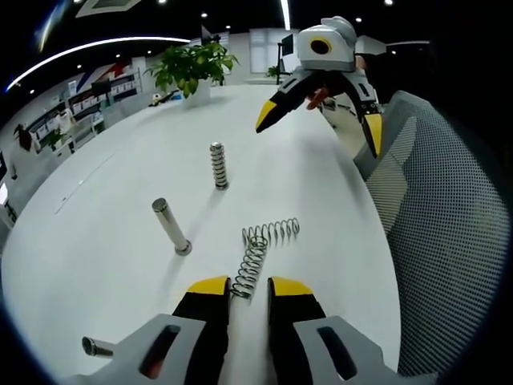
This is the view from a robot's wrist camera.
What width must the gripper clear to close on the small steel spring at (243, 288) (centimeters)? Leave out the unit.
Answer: 1.7
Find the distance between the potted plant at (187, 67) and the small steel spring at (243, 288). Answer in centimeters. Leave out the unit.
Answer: 75.8
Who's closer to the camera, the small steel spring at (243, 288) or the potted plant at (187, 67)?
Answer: small steel spring
